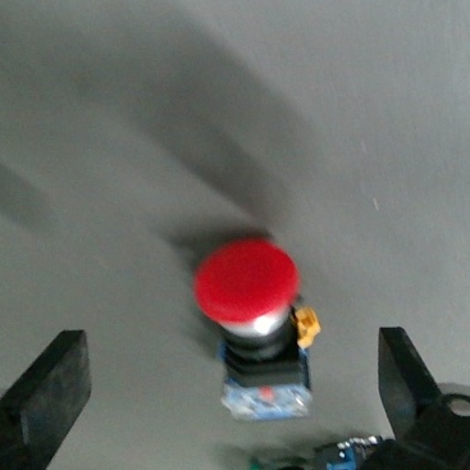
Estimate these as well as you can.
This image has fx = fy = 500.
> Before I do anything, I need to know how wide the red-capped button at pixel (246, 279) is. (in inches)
1.5 inches
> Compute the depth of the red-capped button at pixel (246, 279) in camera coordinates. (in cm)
The red-capped button at pixel (246, 279) sits about 18.1 centimeters away.
